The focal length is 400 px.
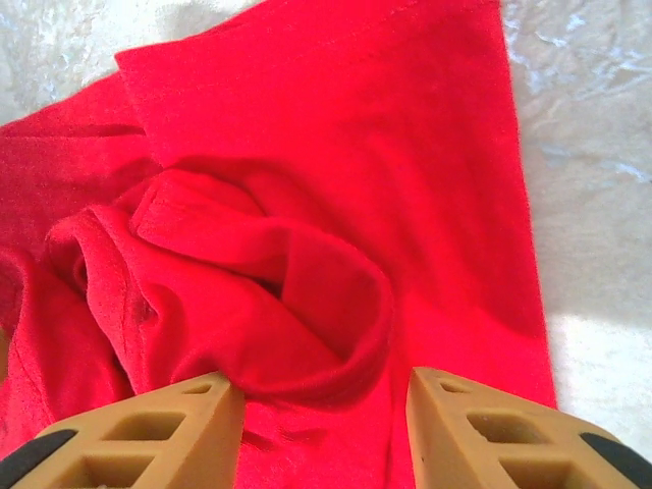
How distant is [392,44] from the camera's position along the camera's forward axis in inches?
4.07

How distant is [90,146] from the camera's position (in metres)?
0.148

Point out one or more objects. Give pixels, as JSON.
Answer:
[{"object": "t-shirt", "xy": [275, 295]}]

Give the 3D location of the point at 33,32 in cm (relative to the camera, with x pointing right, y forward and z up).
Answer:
(-11.4, 15.6, 8.2)

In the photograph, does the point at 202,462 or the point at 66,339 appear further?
the point at 66,339

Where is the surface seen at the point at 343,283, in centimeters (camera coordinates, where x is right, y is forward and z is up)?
(0.5, 10.9, -1.1)

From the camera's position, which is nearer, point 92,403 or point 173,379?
point 173,379

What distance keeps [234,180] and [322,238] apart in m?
0.034

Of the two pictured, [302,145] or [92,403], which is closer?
[302,145]

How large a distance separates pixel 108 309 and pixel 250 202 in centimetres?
5.4

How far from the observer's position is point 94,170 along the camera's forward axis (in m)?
0.149

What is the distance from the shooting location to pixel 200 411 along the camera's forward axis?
0.232 ft

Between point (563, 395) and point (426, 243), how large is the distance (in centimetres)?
5.8

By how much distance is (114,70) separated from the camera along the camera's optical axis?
0.478 feet

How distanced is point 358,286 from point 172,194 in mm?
60

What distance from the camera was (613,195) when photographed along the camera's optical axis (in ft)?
0.316

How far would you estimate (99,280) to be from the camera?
0.124 meters

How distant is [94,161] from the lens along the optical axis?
0.487ft
